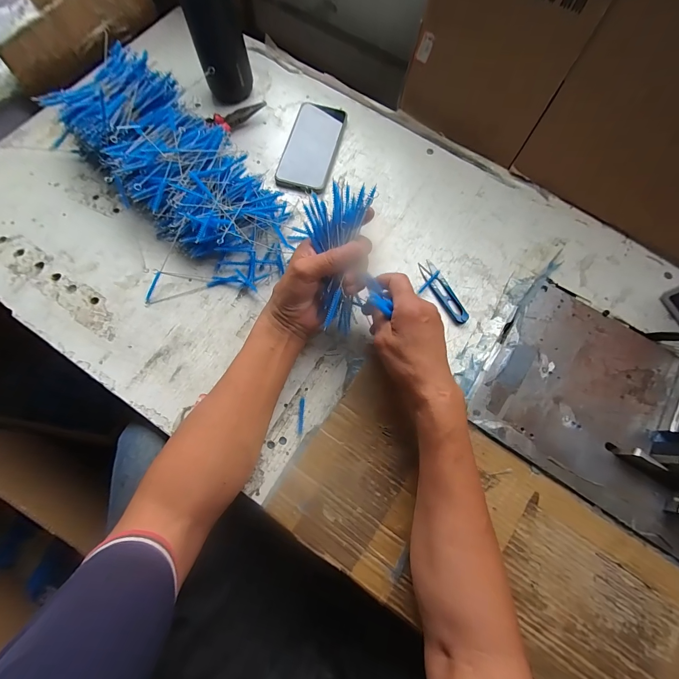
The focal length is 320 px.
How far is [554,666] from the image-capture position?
12.83 inches

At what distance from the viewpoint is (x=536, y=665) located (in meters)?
0.326

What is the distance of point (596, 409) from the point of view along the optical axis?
0.393 metres

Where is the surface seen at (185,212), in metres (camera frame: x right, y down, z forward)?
(-0.199, -0.164, 0.416)

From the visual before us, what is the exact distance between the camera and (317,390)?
405mm

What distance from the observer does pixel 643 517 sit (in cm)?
35.9

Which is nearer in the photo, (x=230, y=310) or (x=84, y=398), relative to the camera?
(x=230, y=310)

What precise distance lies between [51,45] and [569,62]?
783mm

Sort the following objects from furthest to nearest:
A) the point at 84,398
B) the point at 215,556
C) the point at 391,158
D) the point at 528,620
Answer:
the point at 84,398
the point at 391,158
the point at 215,556
the point at 528,620

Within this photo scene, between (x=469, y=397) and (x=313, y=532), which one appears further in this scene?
(x=469, y=397)

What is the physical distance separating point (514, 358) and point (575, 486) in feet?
0.511

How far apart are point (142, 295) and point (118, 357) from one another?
0.087 m

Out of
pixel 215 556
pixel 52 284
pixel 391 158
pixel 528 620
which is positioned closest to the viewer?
pixel 528 620

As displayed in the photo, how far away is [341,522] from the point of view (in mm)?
359

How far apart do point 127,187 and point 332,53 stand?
22.17 inches

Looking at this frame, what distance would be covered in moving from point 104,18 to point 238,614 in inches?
38.16

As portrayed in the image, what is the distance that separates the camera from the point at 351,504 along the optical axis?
0.365 m

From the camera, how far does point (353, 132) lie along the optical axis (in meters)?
0.532

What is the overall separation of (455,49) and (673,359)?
534 millimetres

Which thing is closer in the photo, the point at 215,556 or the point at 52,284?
the point at 215,556

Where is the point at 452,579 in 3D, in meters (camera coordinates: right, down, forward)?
(0.098, 0.208, 0.280)

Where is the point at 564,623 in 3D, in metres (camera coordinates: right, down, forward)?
(0.234, 0.296, 0.337)

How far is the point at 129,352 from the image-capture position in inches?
16.20
